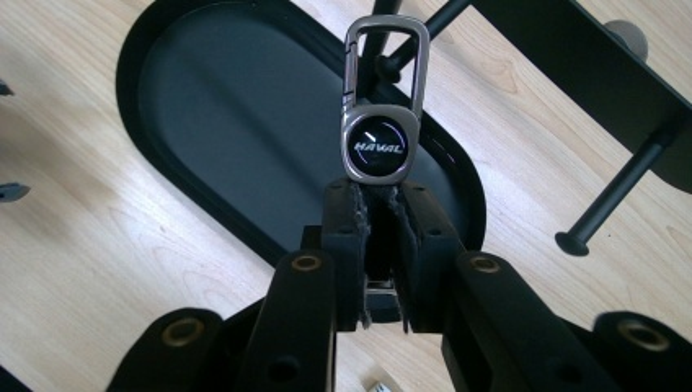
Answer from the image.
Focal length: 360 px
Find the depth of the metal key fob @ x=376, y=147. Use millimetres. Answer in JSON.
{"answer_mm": 82}

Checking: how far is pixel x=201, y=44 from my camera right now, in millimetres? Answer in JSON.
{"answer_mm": 274}

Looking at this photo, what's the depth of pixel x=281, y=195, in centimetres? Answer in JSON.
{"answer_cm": 28}

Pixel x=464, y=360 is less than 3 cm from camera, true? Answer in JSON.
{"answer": false}

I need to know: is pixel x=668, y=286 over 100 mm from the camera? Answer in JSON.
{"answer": true}

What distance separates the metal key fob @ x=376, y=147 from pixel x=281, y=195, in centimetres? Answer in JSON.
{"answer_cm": 21}

